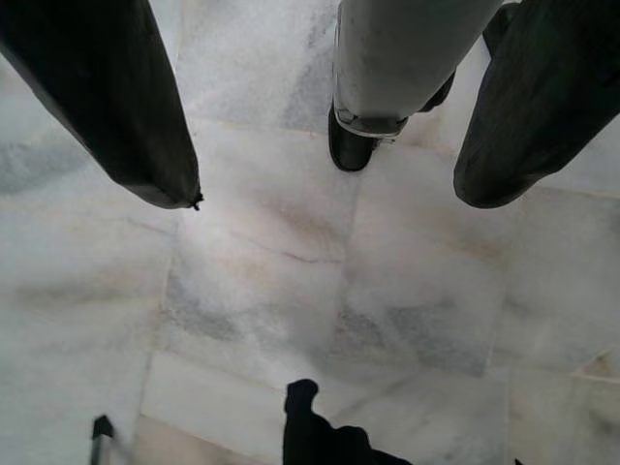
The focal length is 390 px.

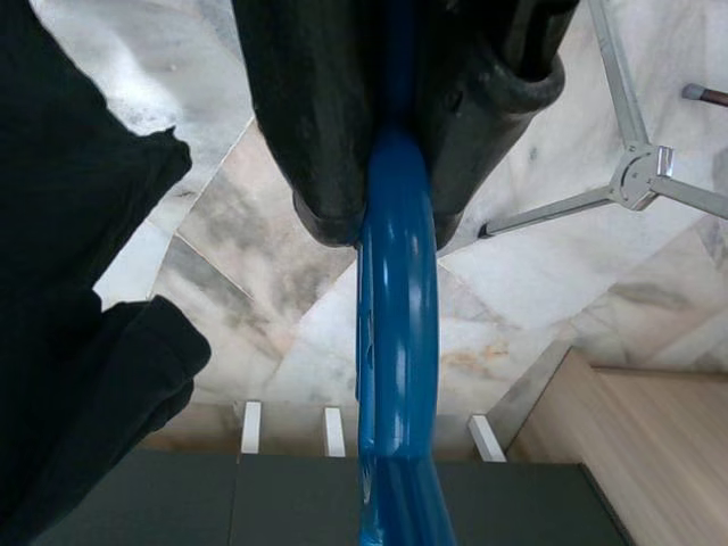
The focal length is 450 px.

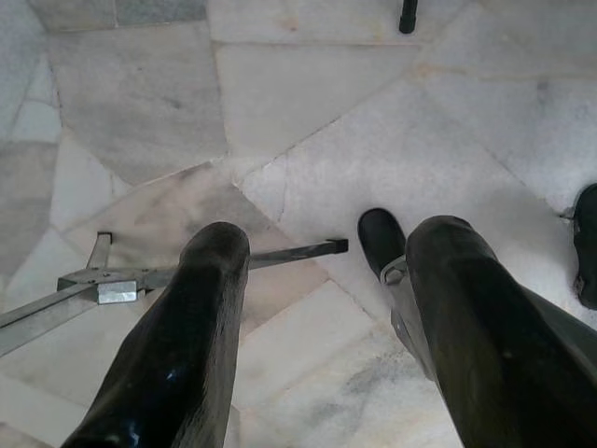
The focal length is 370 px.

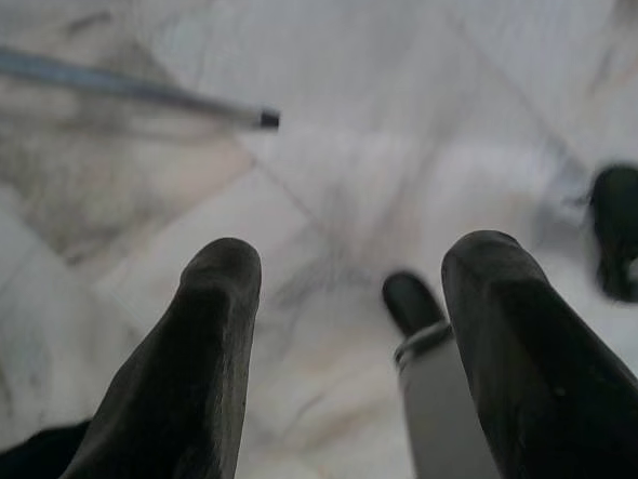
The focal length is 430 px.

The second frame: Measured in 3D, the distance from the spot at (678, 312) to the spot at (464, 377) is 0.556 meters.
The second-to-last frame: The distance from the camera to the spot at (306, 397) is 0.667 meters.
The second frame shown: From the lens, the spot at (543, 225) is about 0.947 meters away.
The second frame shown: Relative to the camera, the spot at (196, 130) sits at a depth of 0.770 meters.
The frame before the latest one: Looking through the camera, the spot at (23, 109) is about 0.691 meters away.
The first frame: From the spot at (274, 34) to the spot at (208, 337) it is 0.491 meters.
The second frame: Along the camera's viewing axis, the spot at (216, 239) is 0.881 meters out.
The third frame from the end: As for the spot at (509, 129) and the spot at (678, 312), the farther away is the spot at (678, 312).
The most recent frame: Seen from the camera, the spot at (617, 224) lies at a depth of 0.545 meters.
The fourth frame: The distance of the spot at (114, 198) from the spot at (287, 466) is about 0.474 meters.
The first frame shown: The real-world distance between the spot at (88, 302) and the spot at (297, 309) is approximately 0.342 meters.
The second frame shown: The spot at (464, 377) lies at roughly 1.165 meters from the camera.
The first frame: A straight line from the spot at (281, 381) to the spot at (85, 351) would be 0.324 meters long.
